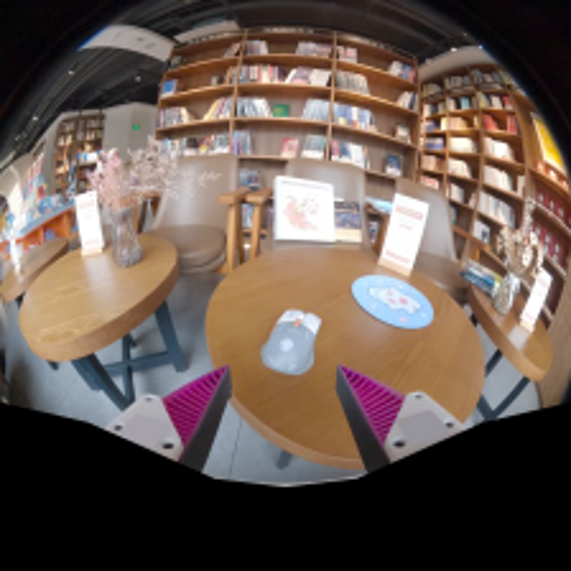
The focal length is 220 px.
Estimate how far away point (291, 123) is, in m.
1.635
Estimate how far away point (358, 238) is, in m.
1.041
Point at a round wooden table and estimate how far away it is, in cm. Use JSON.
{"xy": [281, 404], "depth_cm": 23.9}
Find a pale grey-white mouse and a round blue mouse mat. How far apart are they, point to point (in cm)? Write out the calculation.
Pale grey-white mouse: at (294, 337), depth ≈ 28.5 cm
Round blue mouse mat: at (393, 302), depth ≈ 44.5 cm
Gap across the image ≈ 22.6 cm
Depth gap = 44.5 - 28.5 = 16.0 cm
Total distance = sqrt(gap across the image^2 + depth gap^2) = sqrt(22.6^2 + 16.0^2) = 27.7 cm
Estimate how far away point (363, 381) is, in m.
0.121
